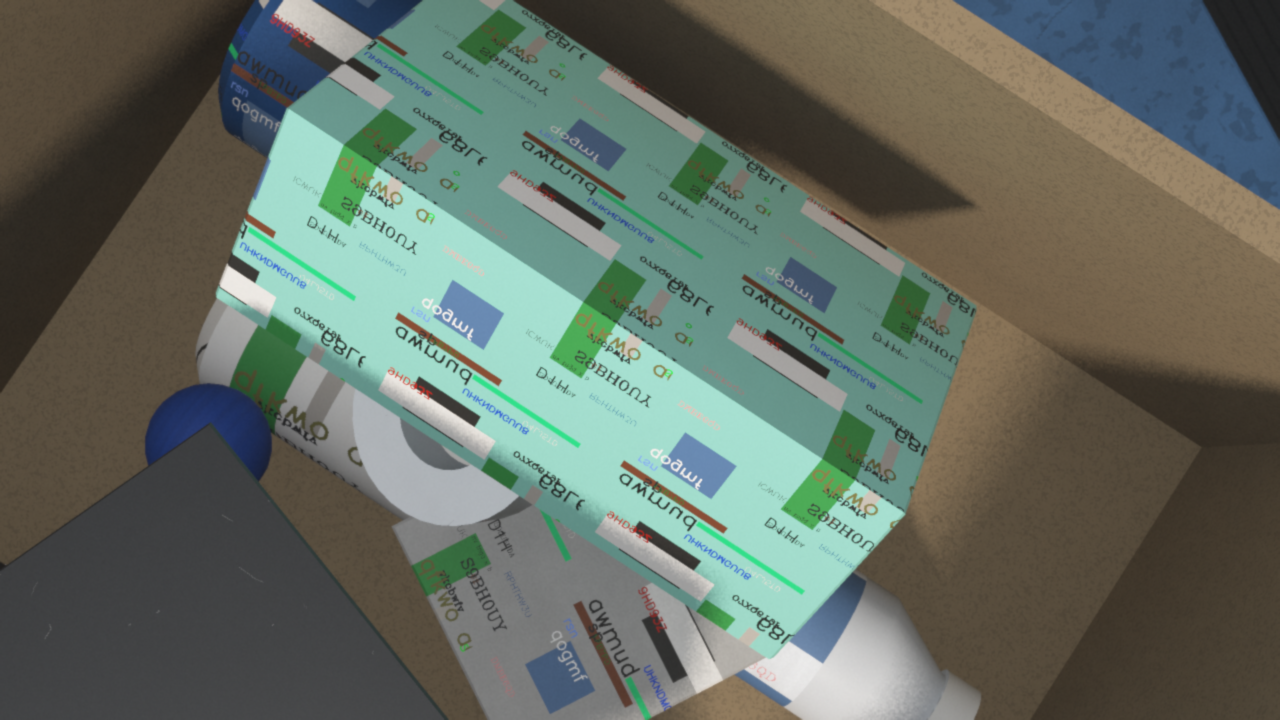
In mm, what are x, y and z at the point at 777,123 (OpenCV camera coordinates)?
(45, -78, 522)

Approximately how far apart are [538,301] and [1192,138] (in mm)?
328

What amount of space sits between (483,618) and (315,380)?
9.8 centimetres

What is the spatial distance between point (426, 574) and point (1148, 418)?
0.905 feet

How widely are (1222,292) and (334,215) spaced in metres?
0.23

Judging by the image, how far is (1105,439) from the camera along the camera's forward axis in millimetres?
580

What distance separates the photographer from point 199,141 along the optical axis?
0.59 meters

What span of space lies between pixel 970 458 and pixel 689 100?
16.6 centimetres

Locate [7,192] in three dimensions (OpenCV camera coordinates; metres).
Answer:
(-0.196, -0.052, 0.490)

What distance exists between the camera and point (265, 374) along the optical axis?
20.20 inches

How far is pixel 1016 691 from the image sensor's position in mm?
573

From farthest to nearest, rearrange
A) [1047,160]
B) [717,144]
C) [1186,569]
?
[1186,569]
[717,144]
[1047,160]

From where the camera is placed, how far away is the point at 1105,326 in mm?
507

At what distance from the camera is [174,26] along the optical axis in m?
0.53

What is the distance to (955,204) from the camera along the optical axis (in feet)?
1.58

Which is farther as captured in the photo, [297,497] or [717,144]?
[297,497]

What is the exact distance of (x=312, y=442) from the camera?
0.52 m

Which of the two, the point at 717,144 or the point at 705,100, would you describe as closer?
the point at 717,144

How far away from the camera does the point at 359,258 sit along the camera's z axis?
37.9cm

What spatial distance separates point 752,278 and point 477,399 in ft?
0.25

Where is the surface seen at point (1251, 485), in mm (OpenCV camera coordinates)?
(197, 40, 510)

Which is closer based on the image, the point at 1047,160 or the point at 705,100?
the point at 1047,160

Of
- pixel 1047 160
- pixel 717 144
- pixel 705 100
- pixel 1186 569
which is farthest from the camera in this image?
pixel 705 100
